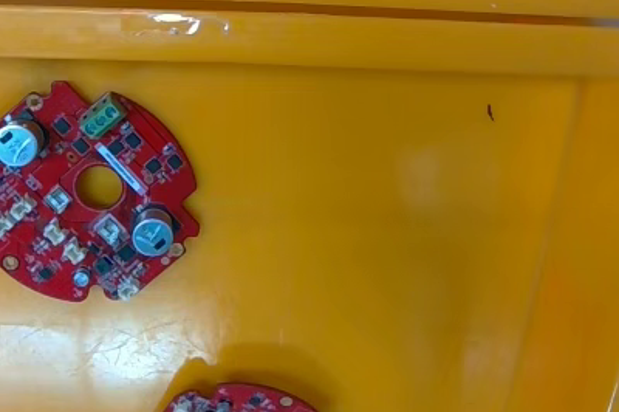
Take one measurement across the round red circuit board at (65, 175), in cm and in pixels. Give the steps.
Physical size ≈ 9.1 cm
Endpoints: (10, 109), (152, 280)
Apparent size = √((152 − 10)² + (280 − 109)²) = 222 px
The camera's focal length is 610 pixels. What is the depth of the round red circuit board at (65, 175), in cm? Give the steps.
Distance from the camera = focal length × physical size ÷ apparent size = 610 × 9.1 ÷ 222 = 25.0 cm
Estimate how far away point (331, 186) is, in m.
0.26
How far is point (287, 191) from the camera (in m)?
0.26
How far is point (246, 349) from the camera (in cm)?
29.3
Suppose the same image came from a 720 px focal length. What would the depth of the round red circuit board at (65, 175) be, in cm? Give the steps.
Distance from the camera = focal length × physical size ÷ apparent size = 720 × 9.1 ÷ 222 = 29.5 cm
